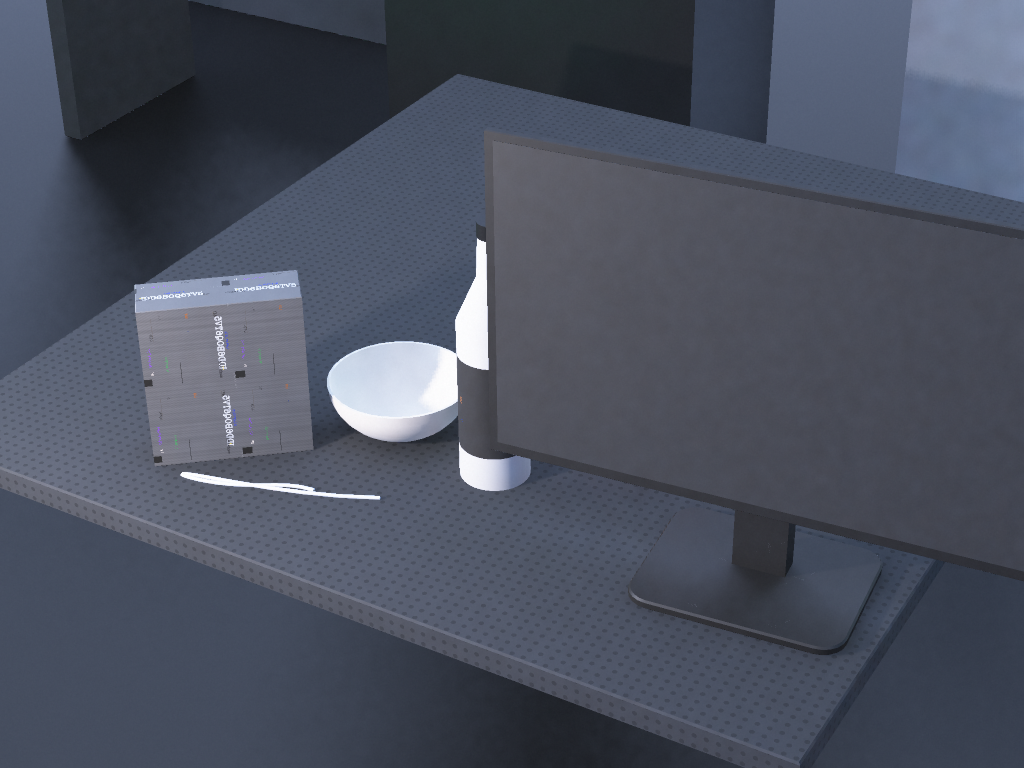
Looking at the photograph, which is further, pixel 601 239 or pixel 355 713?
pixel 355 713

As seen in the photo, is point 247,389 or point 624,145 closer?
point 247,389

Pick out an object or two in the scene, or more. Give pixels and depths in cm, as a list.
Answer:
- bowl (396, 390): 225.2 cm

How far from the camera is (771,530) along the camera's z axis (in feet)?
6.349

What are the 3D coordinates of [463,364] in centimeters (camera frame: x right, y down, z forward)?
(-5.0, -2.0, 203.8)

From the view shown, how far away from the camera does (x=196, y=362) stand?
2.089m

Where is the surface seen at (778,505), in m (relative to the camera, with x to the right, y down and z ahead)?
(0.254, 0.116, 1.904)

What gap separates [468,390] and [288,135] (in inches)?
99.80

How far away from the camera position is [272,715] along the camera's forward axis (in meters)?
2.836

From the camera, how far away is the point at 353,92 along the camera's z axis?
467.4cm

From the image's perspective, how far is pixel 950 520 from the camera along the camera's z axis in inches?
72.05

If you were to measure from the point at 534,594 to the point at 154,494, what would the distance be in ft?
1.430

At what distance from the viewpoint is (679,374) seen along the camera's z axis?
6.158 feet

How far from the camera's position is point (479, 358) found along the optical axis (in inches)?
79.50

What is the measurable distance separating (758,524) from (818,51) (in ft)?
10.191

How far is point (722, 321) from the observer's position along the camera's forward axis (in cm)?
182.7

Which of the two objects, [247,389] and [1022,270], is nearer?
[1022,270]

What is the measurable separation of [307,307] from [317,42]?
261.8cm
